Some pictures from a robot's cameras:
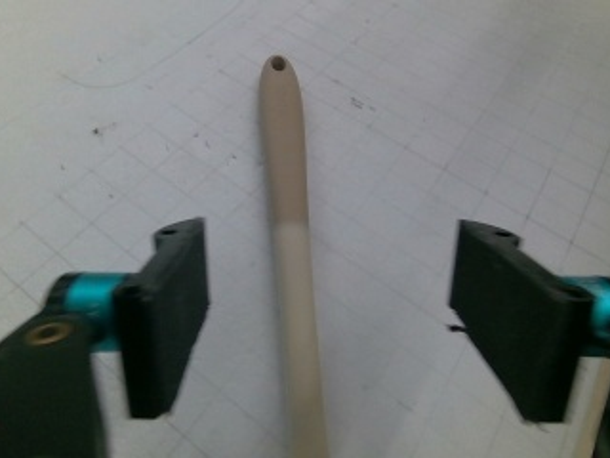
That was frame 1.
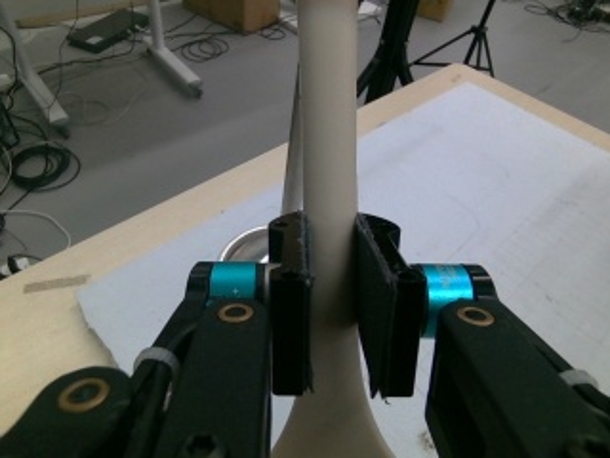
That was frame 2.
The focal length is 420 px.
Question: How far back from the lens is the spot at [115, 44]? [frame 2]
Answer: 205.1 cm, roughly.

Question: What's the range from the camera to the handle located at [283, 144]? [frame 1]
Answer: Maybe 21.1 cm.

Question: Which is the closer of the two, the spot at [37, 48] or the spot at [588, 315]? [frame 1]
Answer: That's the spot at [588, 315].

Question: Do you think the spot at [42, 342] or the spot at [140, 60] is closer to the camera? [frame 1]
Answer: The spot at [42, 342] is nearer the lens.

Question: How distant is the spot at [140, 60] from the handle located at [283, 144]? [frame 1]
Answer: Somewhere around 11.2 cm.

